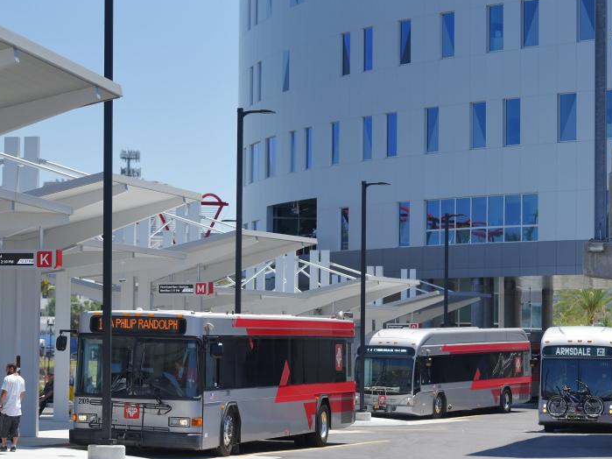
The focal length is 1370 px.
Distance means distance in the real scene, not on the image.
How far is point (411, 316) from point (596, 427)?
27.9m

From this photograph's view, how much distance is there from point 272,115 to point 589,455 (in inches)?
2068

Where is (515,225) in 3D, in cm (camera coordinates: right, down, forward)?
(1008, -19, 6605)

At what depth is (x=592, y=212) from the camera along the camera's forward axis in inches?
2513

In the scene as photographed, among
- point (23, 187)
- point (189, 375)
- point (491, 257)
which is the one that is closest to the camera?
point (189, 375)

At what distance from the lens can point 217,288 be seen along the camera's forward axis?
47510 millimetres

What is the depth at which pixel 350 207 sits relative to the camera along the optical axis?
243ft

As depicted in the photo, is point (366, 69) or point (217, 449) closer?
point (217, 449)

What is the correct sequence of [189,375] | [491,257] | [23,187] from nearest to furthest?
[189,375] → [23,187] → [491,257]

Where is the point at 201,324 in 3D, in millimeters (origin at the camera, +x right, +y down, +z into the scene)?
(-1970, 1796, 26071)

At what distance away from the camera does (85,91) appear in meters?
21.4

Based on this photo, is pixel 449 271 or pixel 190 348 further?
pixel 449 271

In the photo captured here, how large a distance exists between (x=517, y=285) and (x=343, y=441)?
40538 mm

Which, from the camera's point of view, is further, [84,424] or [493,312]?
[493,312]

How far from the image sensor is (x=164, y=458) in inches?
1026

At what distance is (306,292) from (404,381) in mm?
5688

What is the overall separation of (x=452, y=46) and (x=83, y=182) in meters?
42.5

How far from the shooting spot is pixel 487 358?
170ft

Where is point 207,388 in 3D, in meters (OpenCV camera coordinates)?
(-1.85, 2.97, 25.82)

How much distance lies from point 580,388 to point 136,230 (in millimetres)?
13446

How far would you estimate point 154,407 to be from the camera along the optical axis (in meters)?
25.6

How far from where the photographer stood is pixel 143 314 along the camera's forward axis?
26109 millimetres

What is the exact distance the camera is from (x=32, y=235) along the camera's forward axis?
31774 mm
